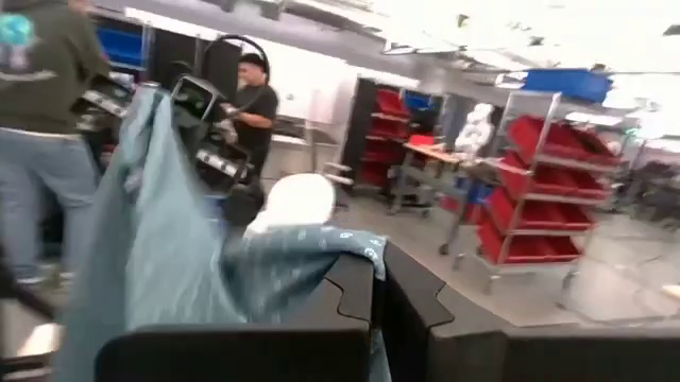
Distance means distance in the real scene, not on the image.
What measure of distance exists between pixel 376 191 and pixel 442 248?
1658 millimetres

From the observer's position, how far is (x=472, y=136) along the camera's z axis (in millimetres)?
3440

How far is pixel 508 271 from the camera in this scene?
310.6cm

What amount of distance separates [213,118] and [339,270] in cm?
37.0

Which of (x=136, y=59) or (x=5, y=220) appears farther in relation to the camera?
(x=136, y=59)

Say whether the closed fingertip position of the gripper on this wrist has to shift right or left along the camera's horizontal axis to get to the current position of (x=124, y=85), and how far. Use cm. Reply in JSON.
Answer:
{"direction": "left", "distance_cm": 25.9}

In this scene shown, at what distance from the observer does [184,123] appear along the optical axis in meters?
0.36

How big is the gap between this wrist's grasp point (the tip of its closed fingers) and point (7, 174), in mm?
2334

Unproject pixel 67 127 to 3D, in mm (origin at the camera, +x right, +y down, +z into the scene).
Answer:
(-1422, -342, 1769)

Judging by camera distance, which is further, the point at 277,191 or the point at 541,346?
the point at 277,191

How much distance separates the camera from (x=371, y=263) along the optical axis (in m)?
0.09

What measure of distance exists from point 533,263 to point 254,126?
9.265ft

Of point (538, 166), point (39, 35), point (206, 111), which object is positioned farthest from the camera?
point (538, 166)

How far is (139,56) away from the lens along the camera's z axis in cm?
387.9

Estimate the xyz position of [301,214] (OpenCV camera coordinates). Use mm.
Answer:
(-215, 115, 1862)

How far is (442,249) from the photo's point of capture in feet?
12.43

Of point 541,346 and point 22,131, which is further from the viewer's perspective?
point 22,131

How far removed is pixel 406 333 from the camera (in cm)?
7.2

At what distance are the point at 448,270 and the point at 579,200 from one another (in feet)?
4.45

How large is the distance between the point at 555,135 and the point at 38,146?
3561 mm

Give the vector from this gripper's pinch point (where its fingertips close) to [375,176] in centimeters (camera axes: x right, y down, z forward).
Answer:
(49.9, -26.9, 499.6)

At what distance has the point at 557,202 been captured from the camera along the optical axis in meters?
3.27

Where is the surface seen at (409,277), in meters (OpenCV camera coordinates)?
(0.015, 0.019, 0.077)

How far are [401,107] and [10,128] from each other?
4129mm

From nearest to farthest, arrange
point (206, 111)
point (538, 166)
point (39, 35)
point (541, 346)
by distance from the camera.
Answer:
point (541, 346), point (206, 111), point (39, 35), point (538, 166)

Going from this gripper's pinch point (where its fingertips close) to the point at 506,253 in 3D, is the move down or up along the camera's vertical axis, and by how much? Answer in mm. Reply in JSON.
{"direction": "down", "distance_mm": 512}

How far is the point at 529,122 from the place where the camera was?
2.94m
